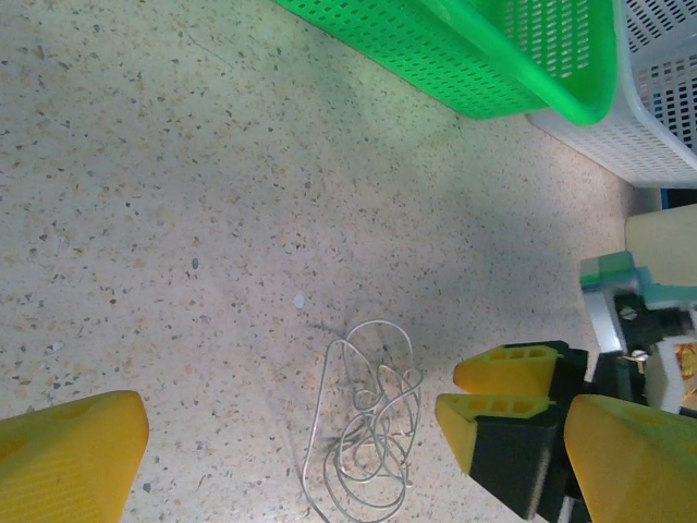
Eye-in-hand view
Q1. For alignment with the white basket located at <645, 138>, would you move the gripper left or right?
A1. To bring the tool in line with the white basket located at <645, 138>, nudge it right.

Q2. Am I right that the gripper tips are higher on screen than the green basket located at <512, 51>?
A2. No.

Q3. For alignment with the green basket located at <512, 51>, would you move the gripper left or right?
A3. To bring the tool in line with the green basket located at <512, 51>, nudge it right.

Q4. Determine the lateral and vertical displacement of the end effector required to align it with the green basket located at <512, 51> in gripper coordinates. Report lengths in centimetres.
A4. To center the green basket located at <512, 51> on the tool axis, the gripper moves 8.5cm to the right and 7.0cm up.

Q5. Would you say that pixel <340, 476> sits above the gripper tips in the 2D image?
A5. No.

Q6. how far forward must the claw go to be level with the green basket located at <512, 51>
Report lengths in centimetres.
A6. Depth-wise, along the approach, the green basket located at <512, 51> lies in front of the fingers by 19.2cm.

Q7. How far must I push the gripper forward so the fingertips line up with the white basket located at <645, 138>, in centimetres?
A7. The forward offset of the white basket located at <645, 138> from the gripper's fingertips along the approach axis is 32.8cm.

